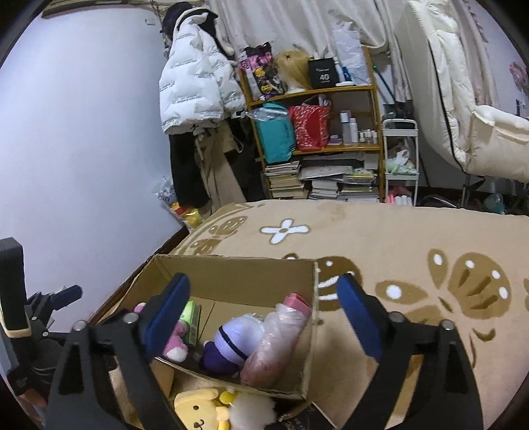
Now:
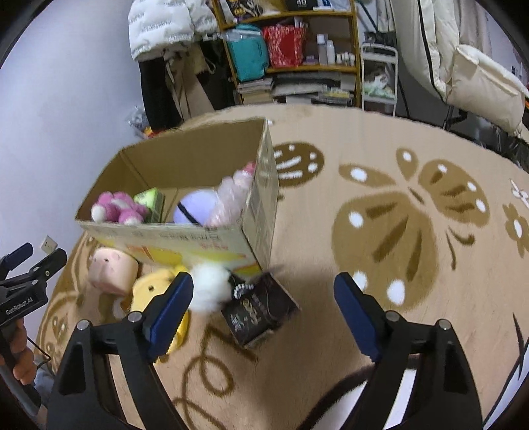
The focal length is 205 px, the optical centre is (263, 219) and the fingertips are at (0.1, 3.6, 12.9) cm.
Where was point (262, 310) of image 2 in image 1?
out of view
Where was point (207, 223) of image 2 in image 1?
[252, 356]
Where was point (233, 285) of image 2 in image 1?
[278, 413]
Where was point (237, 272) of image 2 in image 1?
[281, 399]
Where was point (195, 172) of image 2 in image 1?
[235, 294]
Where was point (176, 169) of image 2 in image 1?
[216, 287]
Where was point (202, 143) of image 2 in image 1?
[247, 273]
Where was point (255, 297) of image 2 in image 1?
[297, 420]
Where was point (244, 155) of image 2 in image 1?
[289, 288]
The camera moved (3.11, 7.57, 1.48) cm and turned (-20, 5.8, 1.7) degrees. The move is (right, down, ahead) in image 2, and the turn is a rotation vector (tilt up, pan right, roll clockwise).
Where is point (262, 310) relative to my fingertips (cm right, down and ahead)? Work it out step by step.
In image 1: out of view, so can't triangulate
Estimated depth: about 16.9 cm
Right of the camera: about -0.1 cm
Down from the camera: about 8.1 cm
Offset = (right, down, depth) - fingertips = (-0.1, 8.1, 16.9) - (0.1, 3.6, 12.9) = (-0.2, 4.5, 4.0) cm
Between the fingers? no
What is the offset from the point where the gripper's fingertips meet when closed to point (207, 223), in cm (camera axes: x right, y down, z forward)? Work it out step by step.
In image 1: (252, 356)
Lens distortion: too large to triangulate
Estimated depth: about 22.0 cm
Right of the camera: about -6.2 cm
Down from the camera: about 0.4 cm
Offset = (right, down, depth) - fingertips = (-6.2, 0.4, 22.0) - (0.1, 3.6, 12.9) = (-6.3, -3.2, 9.1) cm
Between the fingers? no
